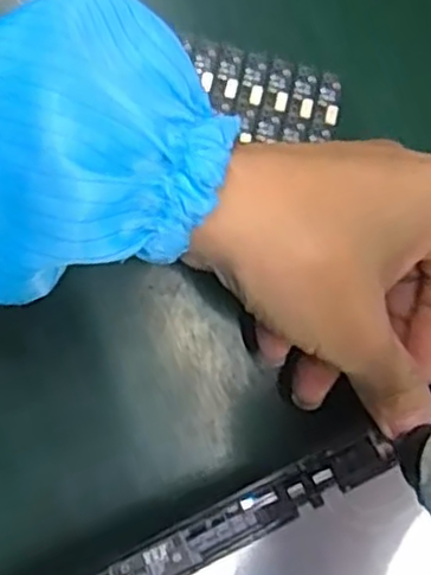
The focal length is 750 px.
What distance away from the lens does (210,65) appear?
28.5cm

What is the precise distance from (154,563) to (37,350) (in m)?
0.078

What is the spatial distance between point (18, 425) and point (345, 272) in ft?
0.425

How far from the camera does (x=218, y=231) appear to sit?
0.209 meters

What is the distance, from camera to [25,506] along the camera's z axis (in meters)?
0.275

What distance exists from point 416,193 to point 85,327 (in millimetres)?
123

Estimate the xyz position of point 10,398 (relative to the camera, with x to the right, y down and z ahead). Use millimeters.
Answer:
(-73, 39, 271)

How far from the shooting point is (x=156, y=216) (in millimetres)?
203

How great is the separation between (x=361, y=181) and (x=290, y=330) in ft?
0.157

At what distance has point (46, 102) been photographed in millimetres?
182

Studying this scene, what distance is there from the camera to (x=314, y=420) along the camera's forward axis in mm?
289

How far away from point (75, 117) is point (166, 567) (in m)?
0.147

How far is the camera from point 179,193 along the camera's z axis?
0.201 meters

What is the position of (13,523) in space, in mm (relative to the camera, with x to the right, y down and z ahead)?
(-71, 80, 274)

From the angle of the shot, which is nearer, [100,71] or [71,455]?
[100,71]

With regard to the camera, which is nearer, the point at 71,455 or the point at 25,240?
the point at 25,240

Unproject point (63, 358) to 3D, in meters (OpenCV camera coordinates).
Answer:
(-0.055, 0.025, 0.275)

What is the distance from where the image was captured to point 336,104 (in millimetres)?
293

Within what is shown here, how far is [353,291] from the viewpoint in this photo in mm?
224

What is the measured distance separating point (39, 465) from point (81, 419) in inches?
0.83
